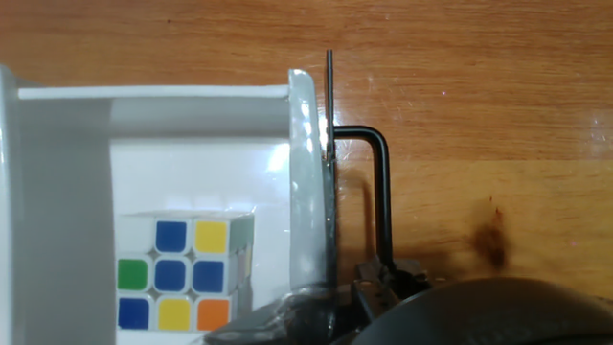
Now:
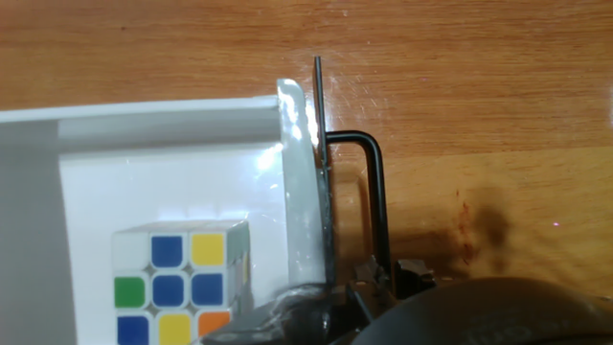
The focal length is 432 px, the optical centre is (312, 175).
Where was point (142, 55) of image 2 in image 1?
[186, 48]
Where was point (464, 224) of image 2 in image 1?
[496, 230]
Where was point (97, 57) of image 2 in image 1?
[143, 48]
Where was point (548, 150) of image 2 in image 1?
[583, 161]
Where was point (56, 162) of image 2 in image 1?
[108, 146]
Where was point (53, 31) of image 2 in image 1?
[101, 20]
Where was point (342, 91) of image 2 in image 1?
[379, 92]
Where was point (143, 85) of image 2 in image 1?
[186, 78]
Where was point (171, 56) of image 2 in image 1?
[215, 50]
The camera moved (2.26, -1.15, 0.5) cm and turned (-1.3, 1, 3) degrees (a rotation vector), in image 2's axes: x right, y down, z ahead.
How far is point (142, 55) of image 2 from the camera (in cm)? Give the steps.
Match in image 1: (186, 48)
Lens distortion: small
Corrected for the turn = (186, 48) rotated by (1.3, -1, -3) degrees = (170, 44)
Disparity in x = 170 - 142 = 28 px
Pixels from centre = 170 - 312 = -142 px
Depth = (focal length * move right - pixels from centre * move ahead) / disparity = (432 * 2.26 - (-142) * 0.5) / 28 = (976.32 - (-71)) / 28 = 1047.32 / 28 = 37.4 cm
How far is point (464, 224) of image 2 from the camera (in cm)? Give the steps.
Match in image 1: (496, 230)
Lens distortion: small
Corrected for the turn = (496, 230) rotated by (1.3, -1, -3) degrees = (489, 210)
Disparity in x = 489 - 464 = 25 px
Pixels from centre = 489 - 312 = 177 px
Depth = (focal length * move right - pixels from centre * move ahead) / disparity = (432 * 2.26 - 177 * 0.5) / 25 = (976.32 - 88.5) / 25 = 887.82 / 25 = 35.5 cm
